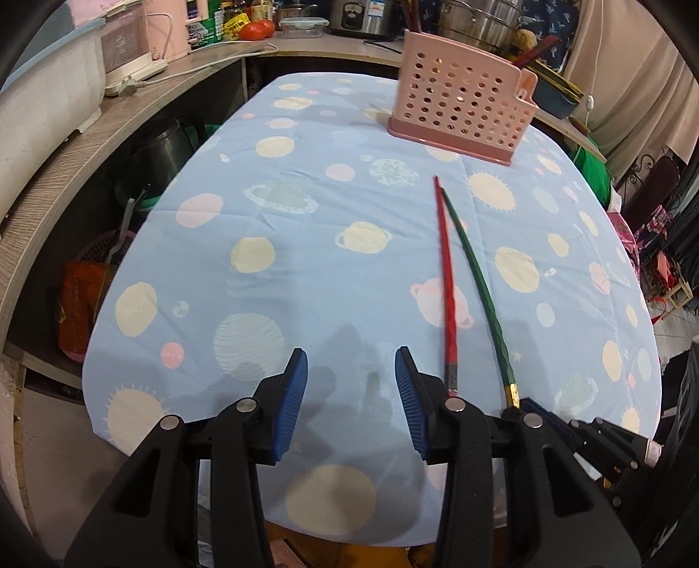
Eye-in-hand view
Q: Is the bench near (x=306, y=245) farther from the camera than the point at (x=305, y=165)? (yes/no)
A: No.
